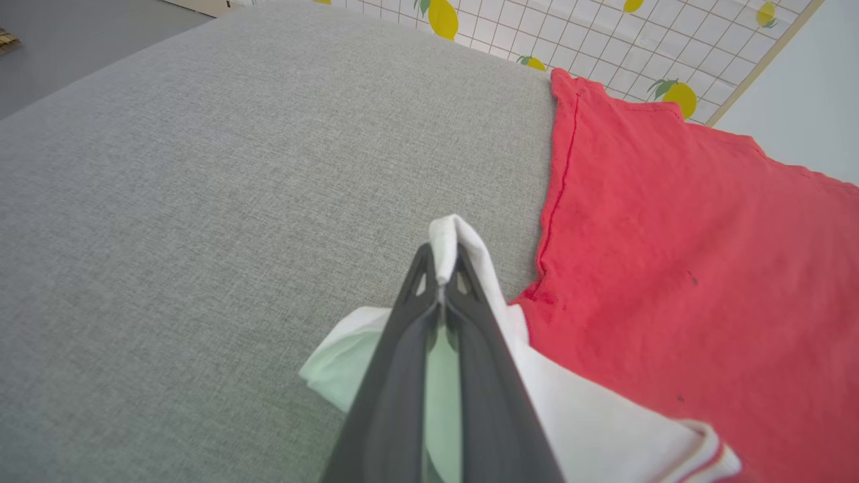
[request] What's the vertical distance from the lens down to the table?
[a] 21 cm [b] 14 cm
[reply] b
